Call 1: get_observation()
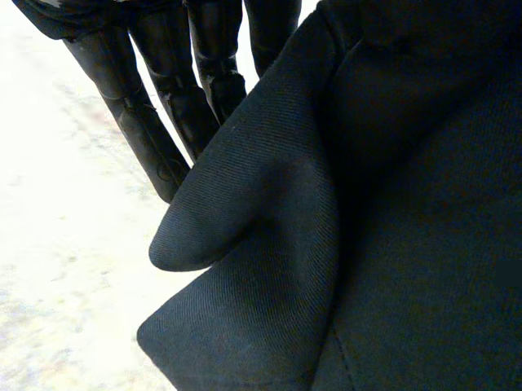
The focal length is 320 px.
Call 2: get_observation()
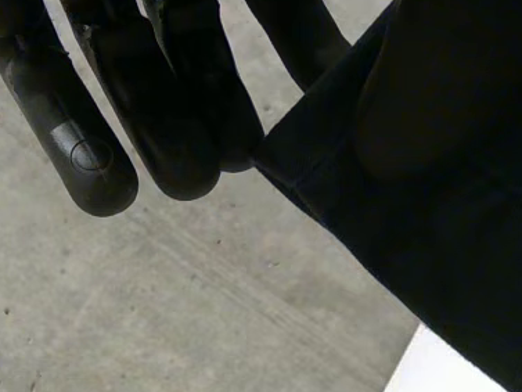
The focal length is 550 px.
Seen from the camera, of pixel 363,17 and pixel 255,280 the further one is pixel 363,17.
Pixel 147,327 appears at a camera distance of 0.476 m.
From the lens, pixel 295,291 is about 0.510 m away.
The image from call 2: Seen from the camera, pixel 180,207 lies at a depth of 0.512 m.
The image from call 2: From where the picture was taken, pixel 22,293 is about 0.465 m away.
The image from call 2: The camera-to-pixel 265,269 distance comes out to 0.511 m.
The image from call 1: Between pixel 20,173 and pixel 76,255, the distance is 0.152 m.
